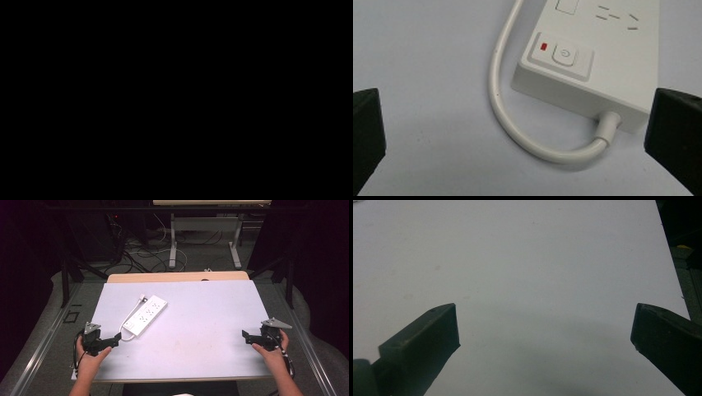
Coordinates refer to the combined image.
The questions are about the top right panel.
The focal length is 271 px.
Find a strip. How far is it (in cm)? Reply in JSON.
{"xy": [600, 28], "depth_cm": 19.1}
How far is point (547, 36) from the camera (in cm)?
17.6
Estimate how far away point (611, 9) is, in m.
0.205
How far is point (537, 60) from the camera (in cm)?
16.3
